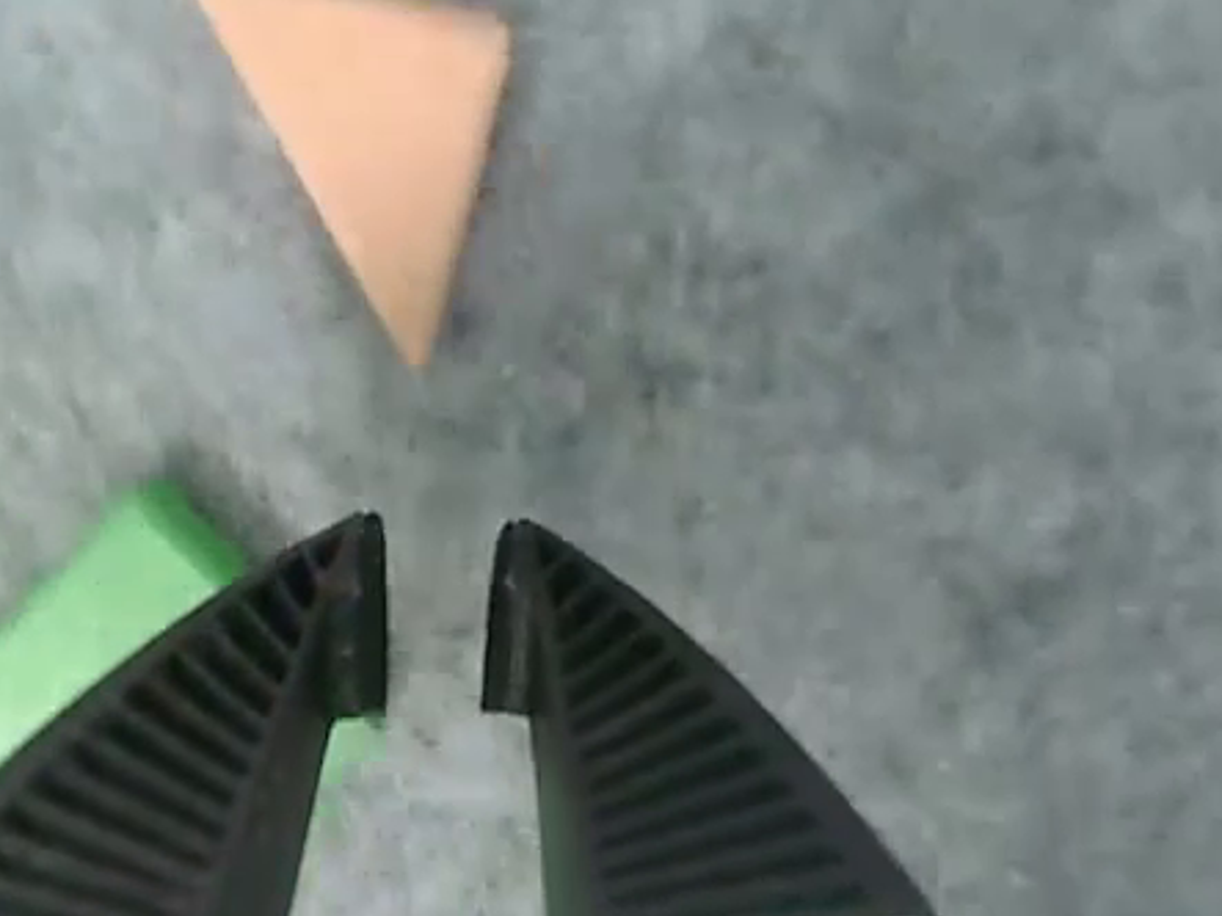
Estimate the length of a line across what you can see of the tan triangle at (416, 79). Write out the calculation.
Real size: about 2.6 cm
Edges: (285, 155), (509, 26)
Apparent size = sqrt((509 - 285)^2 + (155 - 26)^2) = 258 px
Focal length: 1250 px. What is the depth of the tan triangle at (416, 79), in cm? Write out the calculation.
Depth = focal length * real size / apparent size = 1250 * 2.6 / 258 = 12.6 cm
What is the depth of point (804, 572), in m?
0.133
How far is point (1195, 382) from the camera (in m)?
0.129
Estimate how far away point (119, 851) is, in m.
0.084
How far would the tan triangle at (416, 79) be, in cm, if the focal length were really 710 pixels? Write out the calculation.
Depth = focal length * real size / apparent size = 710 * 2.6 / 258 = 7.2 cm
